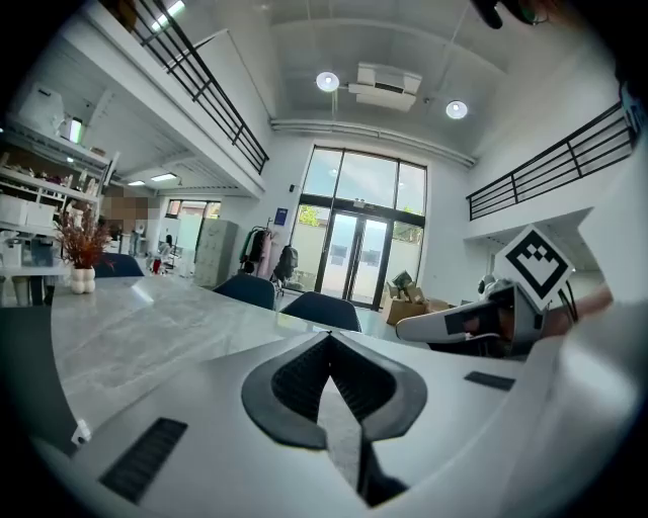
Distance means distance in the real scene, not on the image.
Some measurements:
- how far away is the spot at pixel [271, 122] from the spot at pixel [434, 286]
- 660 centimeters
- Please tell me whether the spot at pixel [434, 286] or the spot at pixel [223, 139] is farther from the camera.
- the spot at pixel [434, 286]
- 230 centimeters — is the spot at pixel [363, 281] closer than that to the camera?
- no
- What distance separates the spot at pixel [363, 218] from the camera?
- 399 centimeters
